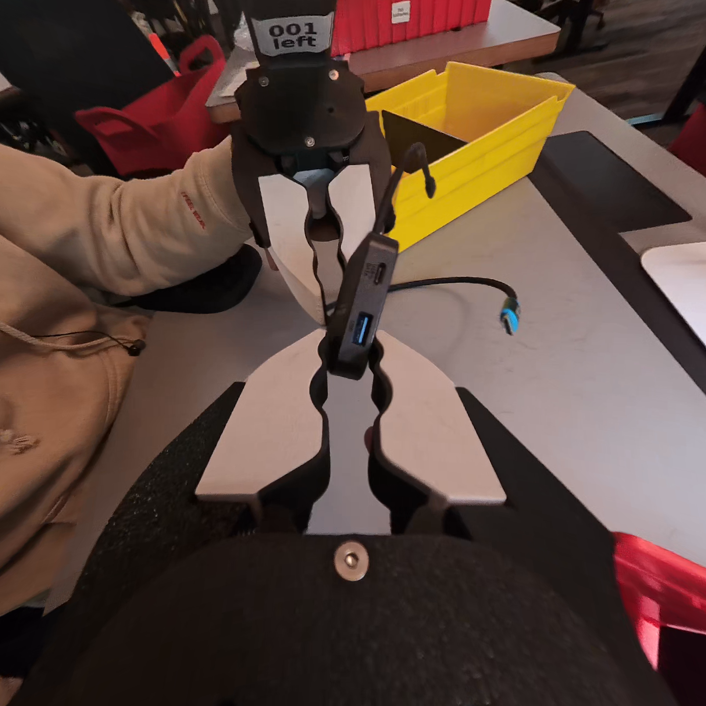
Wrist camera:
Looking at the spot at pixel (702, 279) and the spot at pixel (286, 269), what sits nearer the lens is the spot at pixel (286, 269).
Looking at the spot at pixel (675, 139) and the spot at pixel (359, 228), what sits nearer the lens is the spot at pixel (359, 228).
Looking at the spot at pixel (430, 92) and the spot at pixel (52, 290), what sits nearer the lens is the spot at pixel (52, 290).
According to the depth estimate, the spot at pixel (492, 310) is 32.8 cm from the camera.
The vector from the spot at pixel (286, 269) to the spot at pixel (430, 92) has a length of 50.7 cm.
